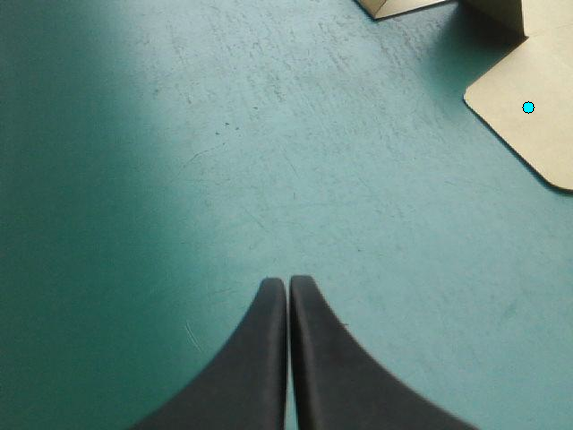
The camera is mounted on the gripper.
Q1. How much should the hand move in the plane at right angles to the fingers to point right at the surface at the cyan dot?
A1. right 20.5 cm; up 0.6 cm

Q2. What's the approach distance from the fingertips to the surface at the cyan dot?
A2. around 27.0 cm

